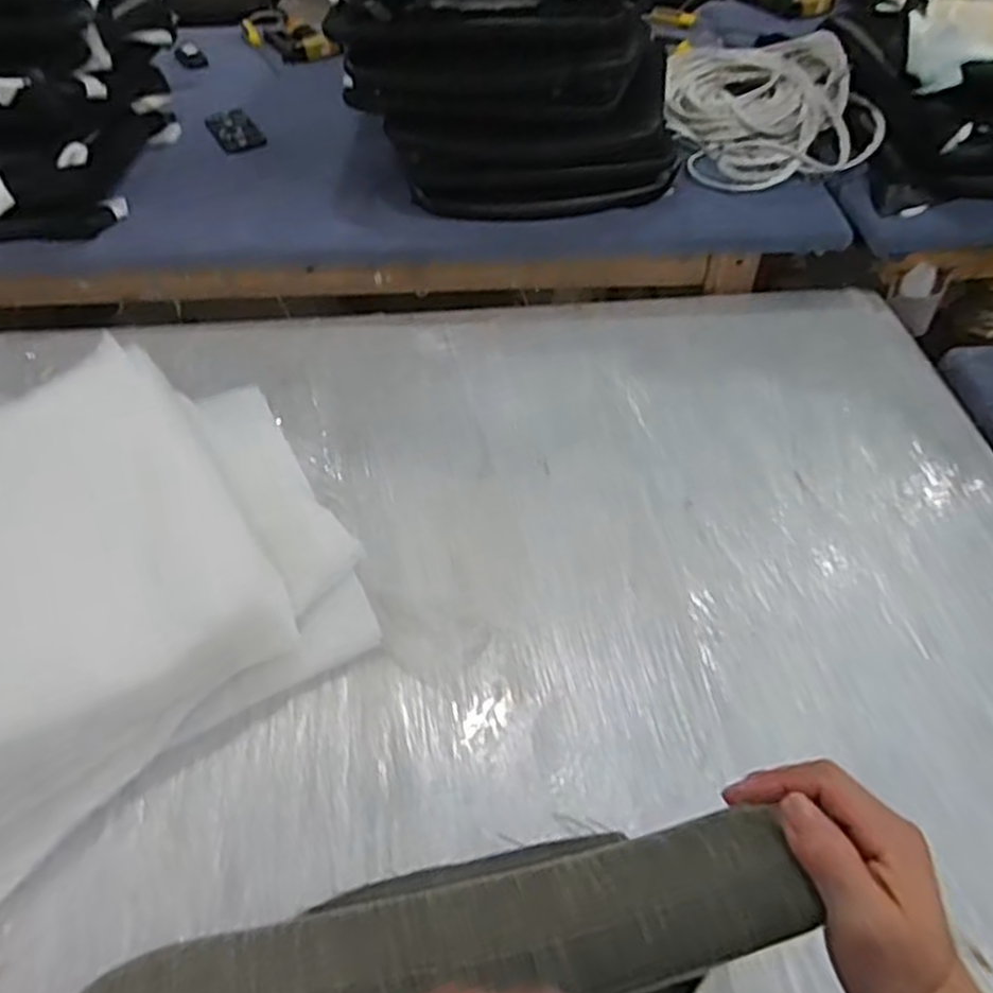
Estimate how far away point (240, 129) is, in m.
1.587
